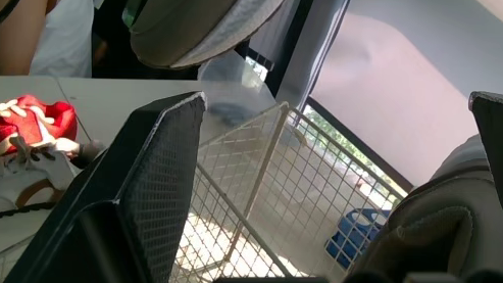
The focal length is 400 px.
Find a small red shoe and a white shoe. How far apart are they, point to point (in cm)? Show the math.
Small red shoe: at (40, 123), depth ≈ 46.8 cm
White shoe: at (29, 179), depth ≈ 40.8 cm
Gap across the image ≈ 6.0 cm
Depth gap = 46.8 - 40.8 = 6.0 cm
Distance = sqrt(gap across the image^2 + depth gap^2) = sqrt(6.0^2 + 6.0^2) = 8.5 cm
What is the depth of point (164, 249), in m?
0.075
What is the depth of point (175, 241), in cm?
8.2
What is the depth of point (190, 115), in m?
0.095
